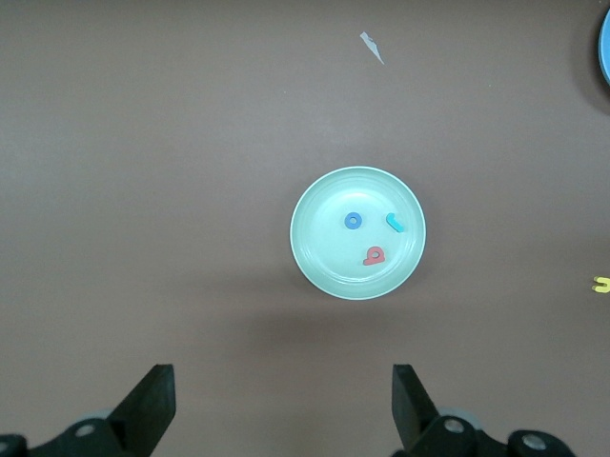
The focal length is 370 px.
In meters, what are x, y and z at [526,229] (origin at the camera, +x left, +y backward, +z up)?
(-0.333, -0.559, 0.004)

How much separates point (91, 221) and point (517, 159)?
0.659 m

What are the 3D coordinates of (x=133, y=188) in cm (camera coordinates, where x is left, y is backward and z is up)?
(26.8, -56.7, 6.7)

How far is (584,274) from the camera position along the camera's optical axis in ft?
1.851

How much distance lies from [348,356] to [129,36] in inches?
23.26

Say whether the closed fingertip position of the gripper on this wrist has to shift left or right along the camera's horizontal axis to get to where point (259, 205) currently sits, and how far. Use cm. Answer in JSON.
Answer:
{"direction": "left", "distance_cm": 6.3}

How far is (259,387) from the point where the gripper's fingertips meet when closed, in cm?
47.5

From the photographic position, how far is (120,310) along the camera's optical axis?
0.588 meters

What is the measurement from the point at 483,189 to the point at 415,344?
0.855ft

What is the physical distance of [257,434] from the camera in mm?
604

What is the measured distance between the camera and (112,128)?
558mm

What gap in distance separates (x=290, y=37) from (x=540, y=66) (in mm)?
368

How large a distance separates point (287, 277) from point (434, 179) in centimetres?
26.9

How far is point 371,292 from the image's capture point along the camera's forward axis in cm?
55.2

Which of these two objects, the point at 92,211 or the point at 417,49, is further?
the point at 92,211

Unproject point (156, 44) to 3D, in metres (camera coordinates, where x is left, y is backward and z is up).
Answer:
(0.224, -0.543, 0.280)

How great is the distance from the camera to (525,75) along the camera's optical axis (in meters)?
0.535

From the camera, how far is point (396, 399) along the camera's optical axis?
0.144 metres

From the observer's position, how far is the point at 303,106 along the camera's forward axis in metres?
0.548

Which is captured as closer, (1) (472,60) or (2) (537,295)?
(1) (472,60)

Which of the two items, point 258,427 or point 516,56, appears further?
point 258,427

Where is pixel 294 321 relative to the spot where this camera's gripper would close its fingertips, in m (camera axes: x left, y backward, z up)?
(0.010, -0.418, -0.078)

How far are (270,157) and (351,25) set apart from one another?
0.225 metres

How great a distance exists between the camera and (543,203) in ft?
1.819

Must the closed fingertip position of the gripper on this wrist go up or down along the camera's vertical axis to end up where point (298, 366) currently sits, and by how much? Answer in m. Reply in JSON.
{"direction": "down", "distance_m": 0.151}
